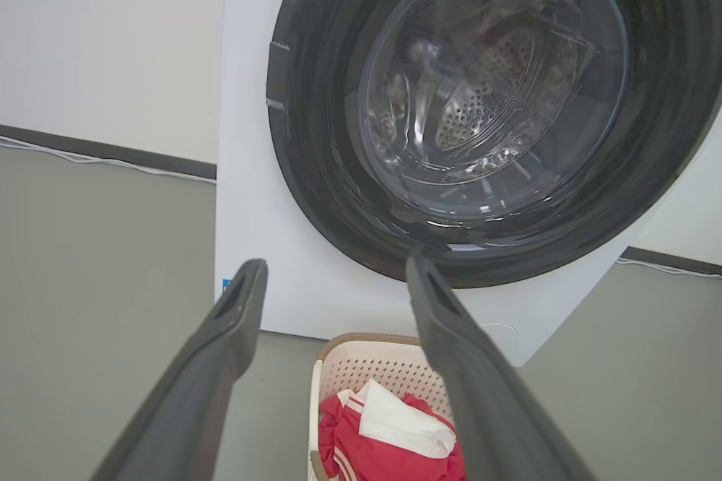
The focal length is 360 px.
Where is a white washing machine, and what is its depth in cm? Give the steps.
Position in the image: (469, 106)
Edge pixels: (219, 166), (685, 166)
Span in pixels = 685 - 219 = 466 px
True span ≈ 55.9 cm
Distance from the camera = focal length × true span / span in pixels = 360 × 55.9 / 466 = 43.2 cm
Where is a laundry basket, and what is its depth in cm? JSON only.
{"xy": [363, 355], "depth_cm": 53.7}
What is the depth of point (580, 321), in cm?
84.9
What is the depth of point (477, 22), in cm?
38.9
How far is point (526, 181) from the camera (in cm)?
47.2
